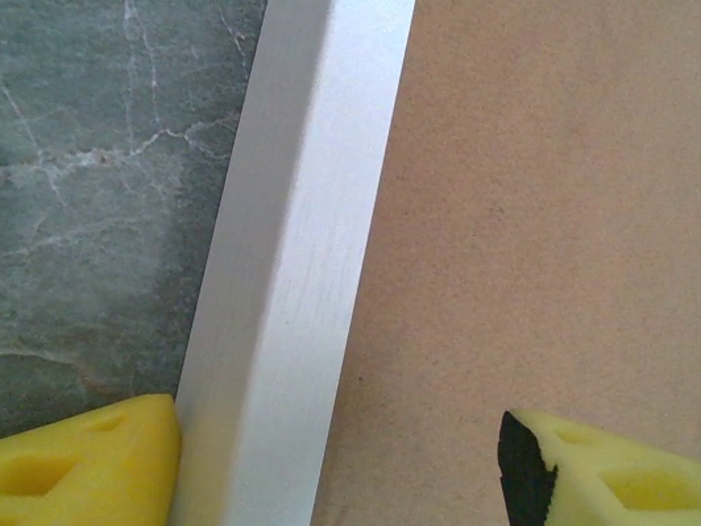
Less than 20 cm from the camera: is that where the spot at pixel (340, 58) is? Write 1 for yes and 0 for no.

1

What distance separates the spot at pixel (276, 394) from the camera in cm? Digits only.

7.8

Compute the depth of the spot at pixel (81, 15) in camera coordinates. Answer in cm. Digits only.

8.2

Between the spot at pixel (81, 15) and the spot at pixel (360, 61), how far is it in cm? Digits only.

4.7

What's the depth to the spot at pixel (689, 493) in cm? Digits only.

6.7

